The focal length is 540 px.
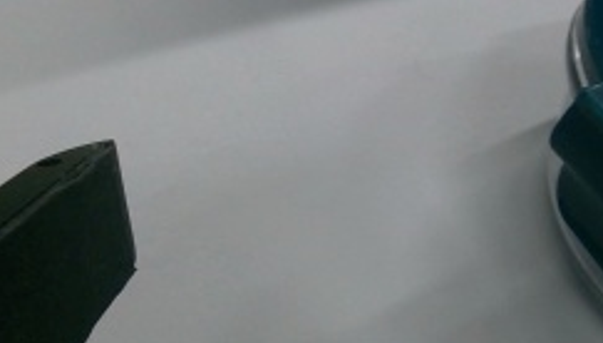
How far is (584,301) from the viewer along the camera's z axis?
5.98 inches

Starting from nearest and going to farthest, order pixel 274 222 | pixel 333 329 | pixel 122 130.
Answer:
pixel 333 329, pixel 274 222, pixel 122 130

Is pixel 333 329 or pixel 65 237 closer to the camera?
pixel 65 237

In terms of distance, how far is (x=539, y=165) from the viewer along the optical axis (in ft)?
0.608

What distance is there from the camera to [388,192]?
0.174 meters

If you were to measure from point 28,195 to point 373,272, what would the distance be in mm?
102

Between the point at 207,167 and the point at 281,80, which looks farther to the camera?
the point at 281,80

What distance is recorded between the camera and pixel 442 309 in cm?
14.8

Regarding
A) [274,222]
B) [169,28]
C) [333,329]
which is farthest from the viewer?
[169,28]

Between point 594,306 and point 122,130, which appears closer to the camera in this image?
point 594,306

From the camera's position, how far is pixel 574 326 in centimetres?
14.6

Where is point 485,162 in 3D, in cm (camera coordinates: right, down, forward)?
(6.5, -0.3, 18.5)

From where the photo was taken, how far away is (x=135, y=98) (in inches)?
7.77

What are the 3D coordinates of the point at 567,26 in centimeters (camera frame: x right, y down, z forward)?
(12.5, -6.8, 24.3)

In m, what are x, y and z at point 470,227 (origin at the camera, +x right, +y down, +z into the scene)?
(0.054, 0.018, 0.166)

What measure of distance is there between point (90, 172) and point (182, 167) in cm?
9.4

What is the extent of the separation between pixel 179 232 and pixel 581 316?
12.0 centimetres

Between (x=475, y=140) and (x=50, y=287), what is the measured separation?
154mm

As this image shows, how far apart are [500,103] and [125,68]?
0.144 meters

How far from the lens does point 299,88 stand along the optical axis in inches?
8.07

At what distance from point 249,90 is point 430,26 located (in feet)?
0.298

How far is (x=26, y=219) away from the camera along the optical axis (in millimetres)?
70

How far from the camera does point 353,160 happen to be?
0.598 ft
